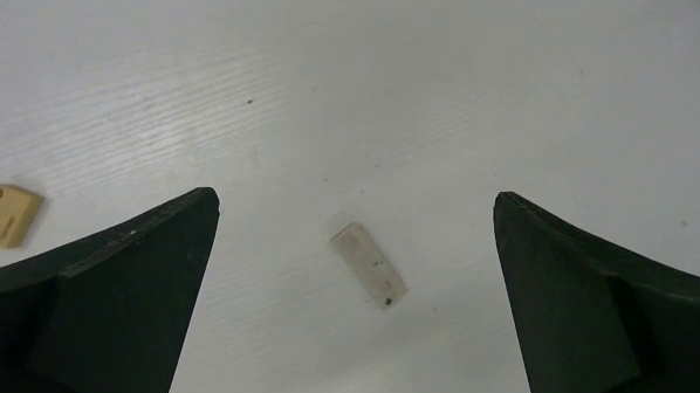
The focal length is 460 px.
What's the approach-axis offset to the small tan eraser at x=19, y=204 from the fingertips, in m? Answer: 0.056 m
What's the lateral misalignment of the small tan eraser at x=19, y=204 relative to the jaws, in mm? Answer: left 196 mm
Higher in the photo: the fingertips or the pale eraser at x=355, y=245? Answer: the fingertips
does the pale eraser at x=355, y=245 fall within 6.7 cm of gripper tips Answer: no
